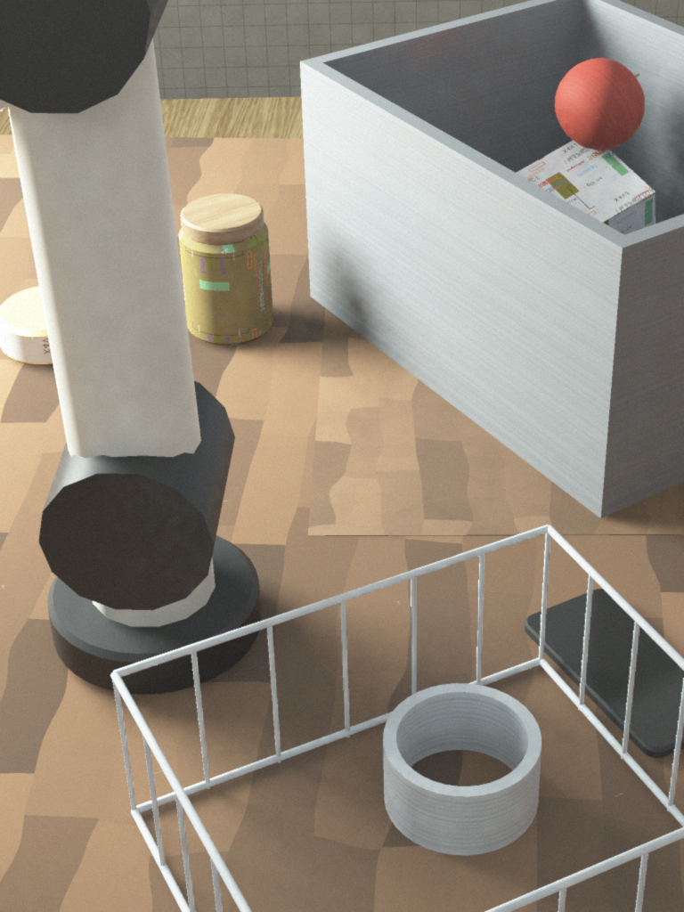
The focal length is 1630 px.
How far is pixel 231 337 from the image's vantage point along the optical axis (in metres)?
1.384

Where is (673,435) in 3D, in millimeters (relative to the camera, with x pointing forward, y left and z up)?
(1183, -241, 15)

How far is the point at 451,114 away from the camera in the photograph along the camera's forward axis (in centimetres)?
143.3

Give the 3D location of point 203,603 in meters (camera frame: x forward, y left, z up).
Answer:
(1.060, 0.090, -0.096)

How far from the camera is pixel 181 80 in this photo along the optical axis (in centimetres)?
370.9

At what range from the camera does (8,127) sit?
3.628 metres

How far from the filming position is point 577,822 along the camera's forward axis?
3.107 ft

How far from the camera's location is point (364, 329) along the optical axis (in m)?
1.395

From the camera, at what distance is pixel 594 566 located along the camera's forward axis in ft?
3.735

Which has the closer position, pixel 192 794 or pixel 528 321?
pixel 192 794

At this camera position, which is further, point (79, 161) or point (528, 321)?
point (528, 321)

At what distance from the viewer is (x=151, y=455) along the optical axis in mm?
973

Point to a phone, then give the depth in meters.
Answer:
[614, 667], 1.042 meters

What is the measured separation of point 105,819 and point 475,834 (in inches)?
8.57

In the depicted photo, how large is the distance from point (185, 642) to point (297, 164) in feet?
2.568

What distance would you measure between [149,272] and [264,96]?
2.908m

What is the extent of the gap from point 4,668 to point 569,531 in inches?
16.04

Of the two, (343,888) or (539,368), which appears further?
(539,368)
